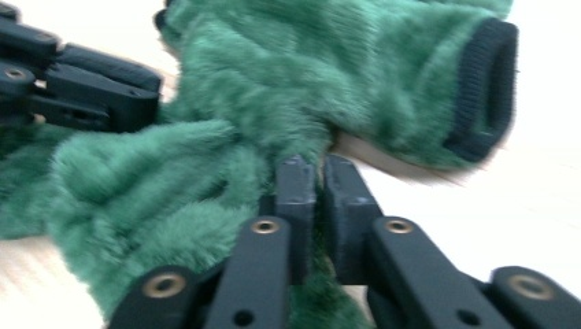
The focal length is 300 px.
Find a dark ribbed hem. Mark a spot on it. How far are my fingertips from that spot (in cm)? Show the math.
Where the fingertips would meet: at (313, 181), depth ≈ 11.2 cm
Dark ribbed hem: at (483, 111), depth ≈ 10.3 cm
Ahead = object depth − fingertip depth = 10.3 − 11.2 = -0.9 cm
Right of the fingertips ≈ 5.9 cm
Down from the fingertips ≈ -2.5 cm
Total distance = √(ahead² + right² + down²) = √((-0.9)² + 5.9² + (-2.5)²) = 6.5 cm
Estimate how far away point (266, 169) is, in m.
0.097
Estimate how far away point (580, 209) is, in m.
0.102
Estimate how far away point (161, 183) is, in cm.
9.6
